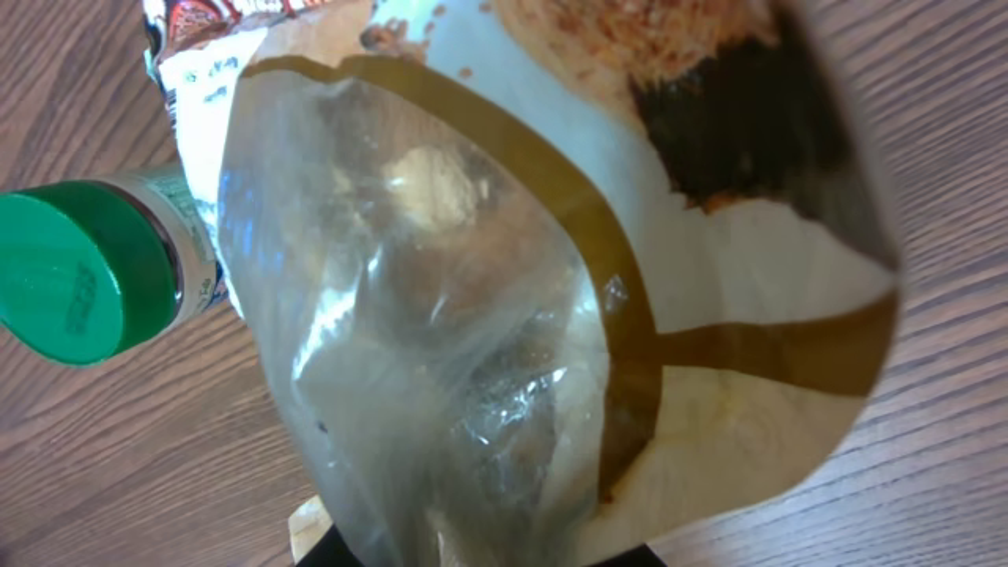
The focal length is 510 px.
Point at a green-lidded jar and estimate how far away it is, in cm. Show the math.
Pixel: (111, 270)
Edge pixels: (88, 180), (122, 351)
Span in the image = √((122 - 88)² + (351 - 180)²) = 174 px
Physical span ≈ 6.2 cm
Distance from the camera = focal length × physical span / span in the image = 510 × 6.2 / 174 = 18.2 cm
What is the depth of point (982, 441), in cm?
20.5
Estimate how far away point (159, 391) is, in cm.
30.8
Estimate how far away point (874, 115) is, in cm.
17.7
